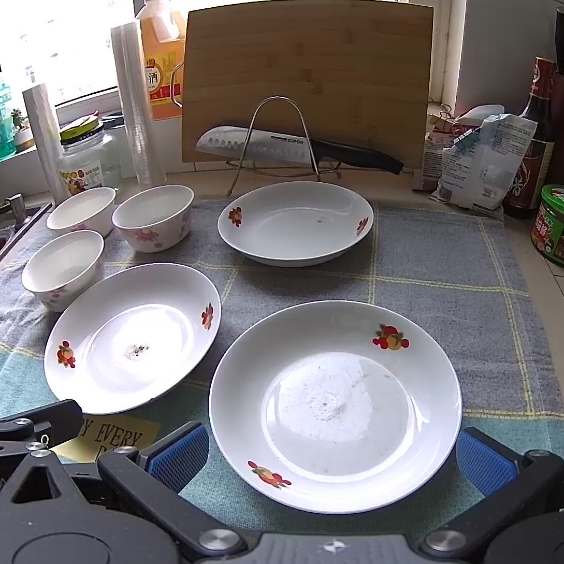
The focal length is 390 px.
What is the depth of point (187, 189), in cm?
43.7
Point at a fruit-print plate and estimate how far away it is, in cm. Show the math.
Location: (336, 403)
Edge pixels: (208, 407), (461, 407)
Span in the image = 461 - 208 = 253 px
Physical span ~ 17.6 cm
Distance from the camera = focal length * physical span / span in the image = 390 * 17.6 / 253 = 27.1 cm
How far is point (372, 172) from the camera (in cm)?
58.3
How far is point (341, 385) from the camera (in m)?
0.30
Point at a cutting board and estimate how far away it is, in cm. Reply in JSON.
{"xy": [353, 61], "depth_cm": 41.6}
